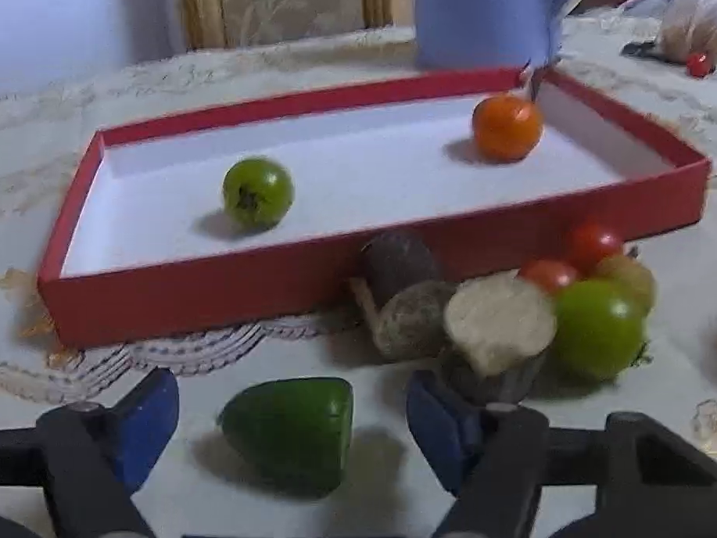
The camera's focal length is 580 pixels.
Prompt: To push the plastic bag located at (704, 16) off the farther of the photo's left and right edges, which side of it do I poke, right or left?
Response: Right

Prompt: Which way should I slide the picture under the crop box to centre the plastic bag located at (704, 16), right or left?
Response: Left

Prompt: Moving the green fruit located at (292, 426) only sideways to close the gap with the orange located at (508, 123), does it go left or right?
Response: Right

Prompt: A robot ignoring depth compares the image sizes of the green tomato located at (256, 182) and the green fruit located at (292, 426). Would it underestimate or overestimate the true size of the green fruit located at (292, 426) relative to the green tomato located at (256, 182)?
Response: Overestimate

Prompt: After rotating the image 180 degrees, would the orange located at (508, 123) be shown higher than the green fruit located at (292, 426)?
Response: No

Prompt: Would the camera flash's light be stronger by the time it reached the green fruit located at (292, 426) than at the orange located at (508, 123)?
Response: Yes

